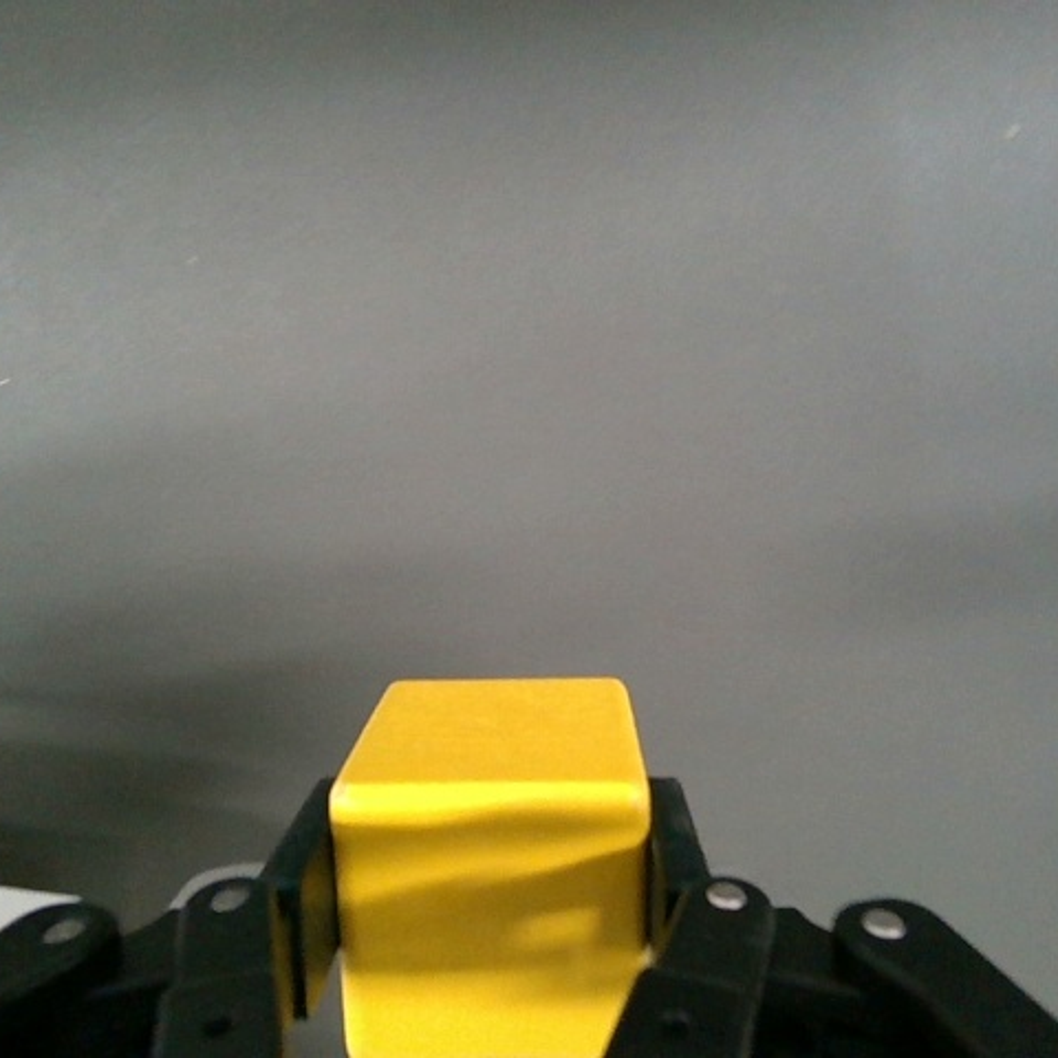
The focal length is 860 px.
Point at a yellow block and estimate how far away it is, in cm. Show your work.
Pixel: (490, 799)
Endpoints: (338, 868), (642, 868)
Size in the image = 642 − 338 = 304 px
Physical size ≈ 4.6 cm
Distance from the camera = focal length × physical size / size in the image = 860 × 4.6 / 304 = 13.0 cm
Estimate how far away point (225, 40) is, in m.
0.391
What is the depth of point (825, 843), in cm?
49.6
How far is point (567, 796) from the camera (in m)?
0.127
